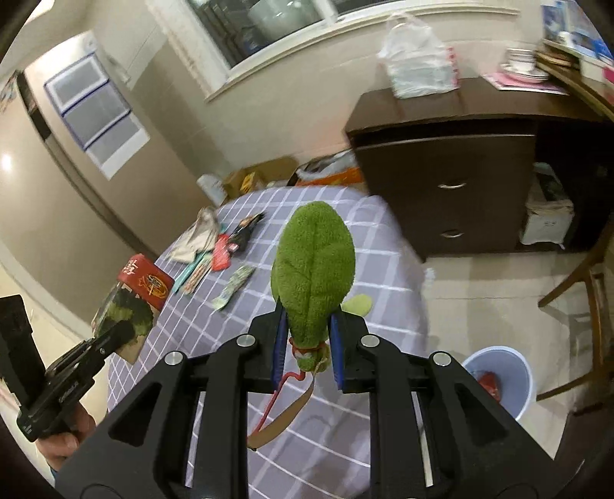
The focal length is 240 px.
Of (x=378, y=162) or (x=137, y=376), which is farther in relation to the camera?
(x=378, y=162)

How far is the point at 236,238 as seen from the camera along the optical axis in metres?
0.341

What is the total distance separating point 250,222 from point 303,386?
25.1cm

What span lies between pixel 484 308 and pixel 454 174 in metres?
0.523

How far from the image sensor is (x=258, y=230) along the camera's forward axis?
0.360m

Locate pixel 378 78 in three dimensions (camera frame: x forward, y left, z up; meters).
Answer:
(0.792, -0.288, 0.661)

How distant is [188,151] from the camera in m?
1.521

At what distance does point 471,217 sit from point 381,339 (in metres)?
0.808

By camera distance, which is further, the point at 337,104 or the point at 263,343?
the point at 337,104

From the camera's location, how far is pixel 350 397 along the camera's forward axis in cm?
15.3

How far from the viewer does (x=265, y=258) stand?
30.9cm

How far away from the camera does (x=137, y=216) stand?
842 mm

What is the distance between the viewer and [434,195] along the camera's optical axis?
67.7 centimetres

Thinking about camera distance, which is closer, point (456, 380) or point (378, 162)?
point (456, 380)

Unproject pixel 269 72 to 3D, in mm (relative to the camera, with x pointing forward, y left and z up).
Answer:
(917, 187, 781)

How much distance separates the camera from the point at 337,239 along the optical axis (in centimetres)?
9.9

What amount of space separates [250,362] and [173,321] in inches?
12.50

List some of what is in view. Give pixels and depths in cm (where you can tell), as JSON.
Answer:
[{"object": "pale blue bin", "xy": [502, 379]}, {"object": "dark wooden cabinet", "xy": [449, 184], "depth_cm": 62.0}, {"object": "wooden chair", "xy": [596, 314]}, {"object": "plastic bag", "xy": [418, 65], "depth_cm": 53.6}, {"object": "plush green leafy vegetable toy", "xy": [313, 269], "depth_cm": 9.6}]
